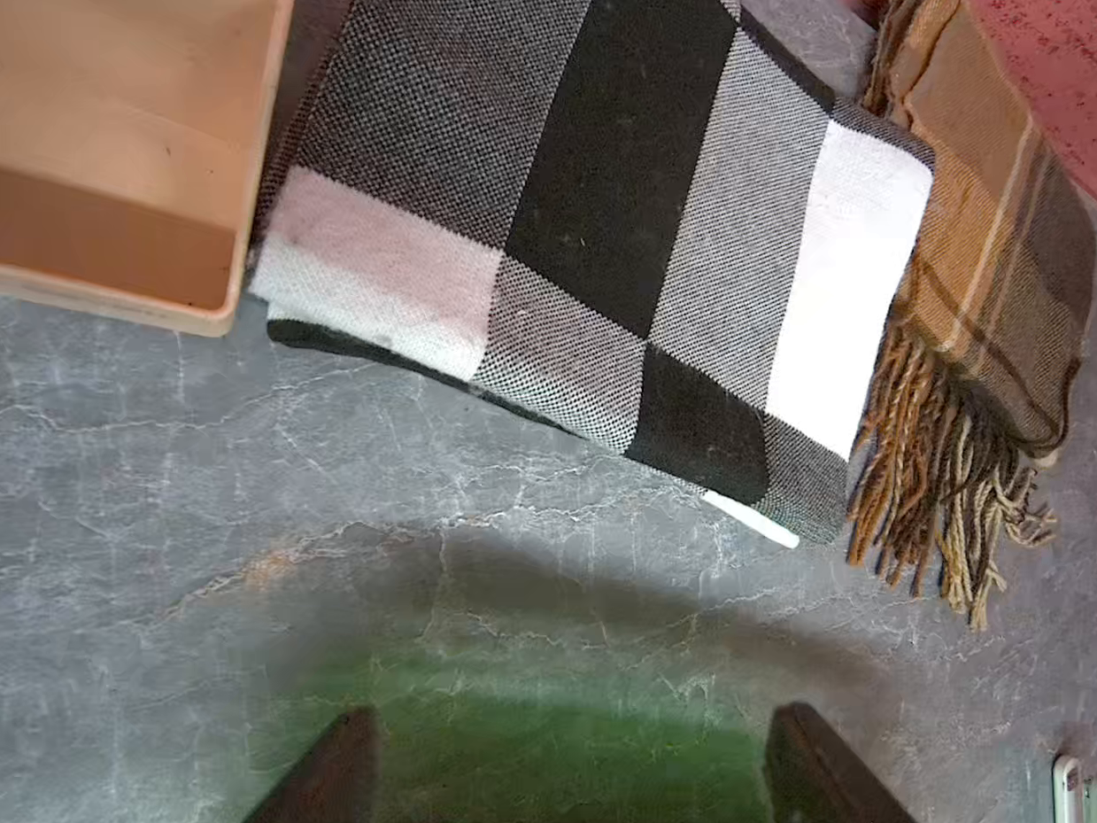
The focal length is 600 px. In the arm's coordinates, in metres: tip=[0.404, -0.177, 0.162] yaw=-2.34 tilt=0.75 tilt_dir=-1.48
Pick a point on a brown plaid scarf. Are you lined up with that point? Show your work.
Brown plaid scarf: at (979, 354)
Spot straight below the gripper: (369, 568)
Gap right in the picture: about 0.383 m
Gap up in the picture: about 0.098 m
Picture right, in the arm's axes = (cos(yaw), sin(yaw)) = (cos(-2.34), sin(-2.34)) = (-0.696, -0.718)
Picture up, in the arm's axes = (-sin(yaw), cos(yaw)) = (0.718, -0.696)
Move = gap right * picture right + gap up * picture up = 0.383 * (-0.696, -0.718) + 0.098 * (0.718, -0.696) = (-0.196, -0.343) m
New position = tip + move = (0.404, -0.177) + (-0.196, -0.343) = (0.208, -0.520) m
Length of the move = sqrt((-0.196)^2 + (-0.343)^2) = 0.395 m
Lined up (within 0.02 m)? 0.395 >= 0.02, so no
